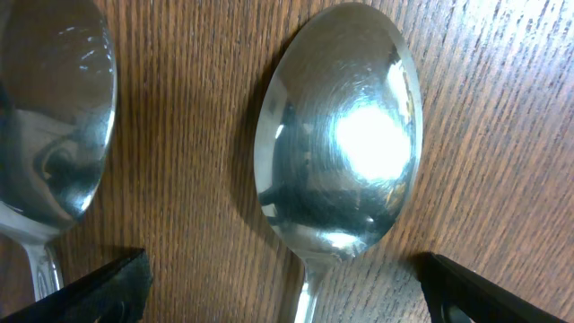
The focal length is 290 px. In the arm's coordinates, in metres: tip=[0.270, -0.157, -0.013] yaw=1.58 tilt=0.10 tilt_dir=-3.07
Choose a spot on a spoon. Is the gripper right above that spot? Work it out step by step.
Spoon: pixel (339, 135)
Where the gripper would land: (283, 263)
Offset right in the picture ≈ 0.014 m
Offset up in the picture ≈ 0.046 m
Picture right, in the arm's axes = (cos(yaw), sin(yaw)) = (cos(1.58), sin(1.58)) = (-0.009, 1.000)
Picture up, in the arm's axes = (-sin(yaw), cos(yaw)) = (-1.000, -0.009)
Move = offset right × picture right + offset up × picture up = 0.014 × (-0.009, 1.000) + 0.046 × (-1.000, -0.009) = (-0.046, 0.014) m
New position = tip + move = (0.270, -0.157) + (-0.046, 0.014) = (0.224, -0.143) m
Length of the move = √((-0.046)² + 0.014²) = 0.048 m
Lined up (within 0.02 m)? 0.048 ≥ 0.02, so no
